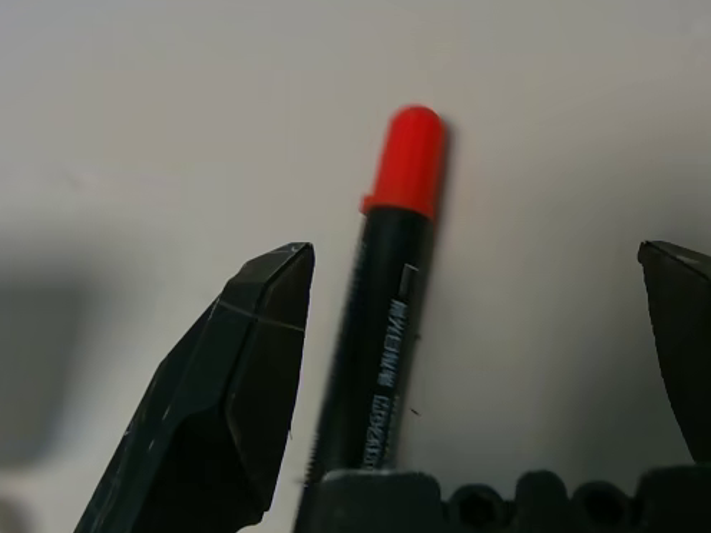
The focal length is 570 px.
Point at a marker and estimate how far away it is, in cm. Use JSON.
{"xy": [357, 430], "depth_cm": 12.6}
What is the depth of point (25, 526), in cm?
14.1
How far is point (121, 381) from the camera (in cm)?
15.4
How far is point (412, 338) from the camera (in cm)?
14.2
